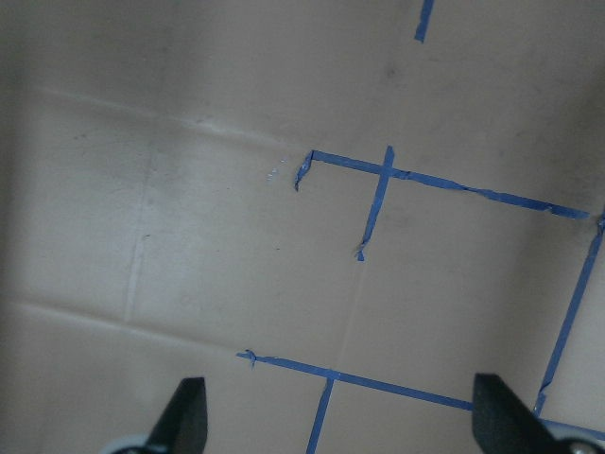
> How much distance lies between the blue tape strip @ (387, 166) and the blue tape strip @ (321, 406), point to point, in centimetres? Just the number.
29.0
